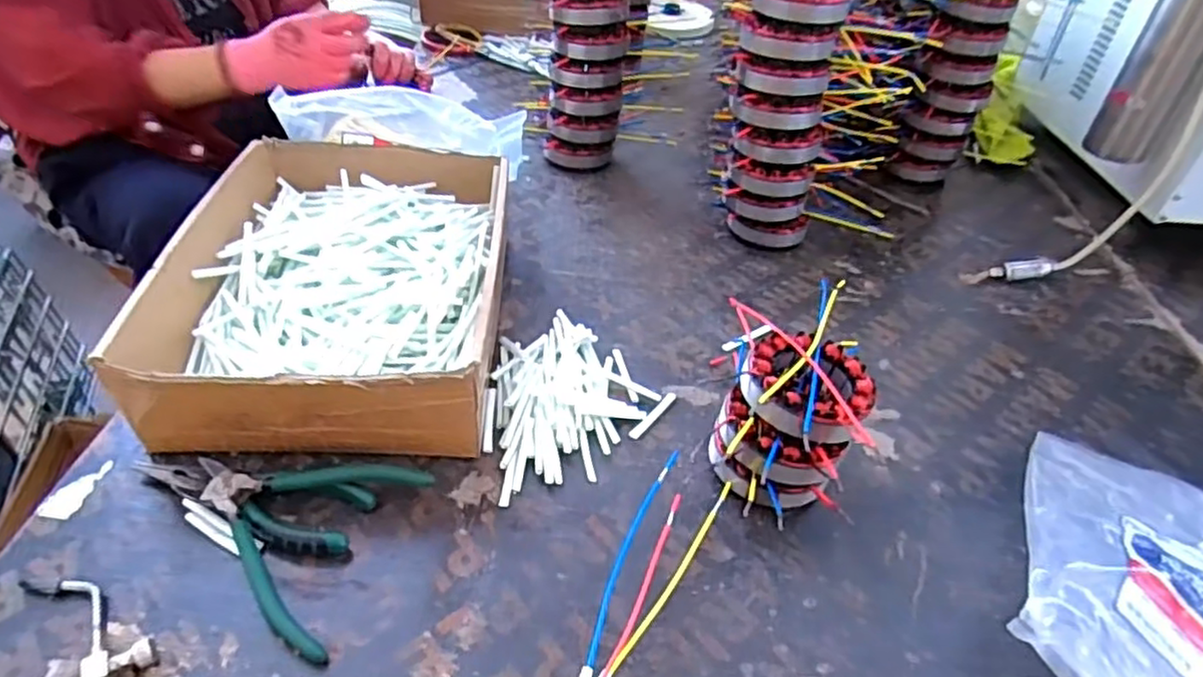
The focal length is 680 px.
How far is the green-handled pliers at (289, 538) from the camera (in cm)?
43.6
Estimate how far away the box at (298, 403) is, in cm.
56.8
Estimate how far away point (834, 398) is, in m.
0.44
